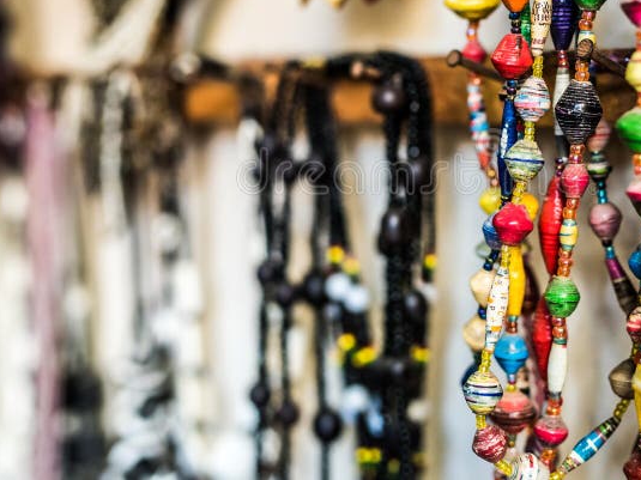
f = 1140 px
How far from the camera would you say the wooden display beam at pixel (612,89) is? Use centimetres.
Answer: 32.4
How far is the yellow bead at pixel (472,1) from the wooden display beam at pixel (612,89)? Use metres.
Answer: 0.047
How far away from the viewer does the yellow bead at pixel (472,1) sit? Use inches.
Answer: 12.7
